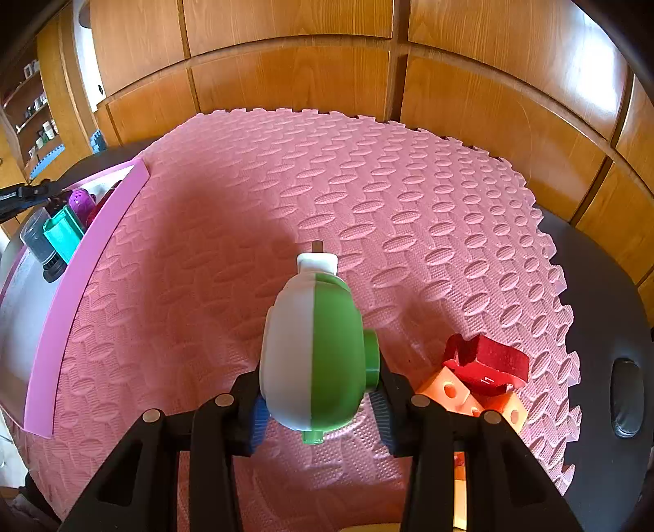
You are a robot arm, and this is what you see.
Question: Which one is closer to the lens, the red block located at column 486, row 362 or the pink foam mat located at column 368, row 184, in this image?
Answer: the red block

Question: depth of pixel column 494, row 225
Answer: approximately 7.6 inches

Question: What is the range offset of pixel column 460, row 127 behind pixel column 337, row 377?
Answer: approximately 8.1 inches

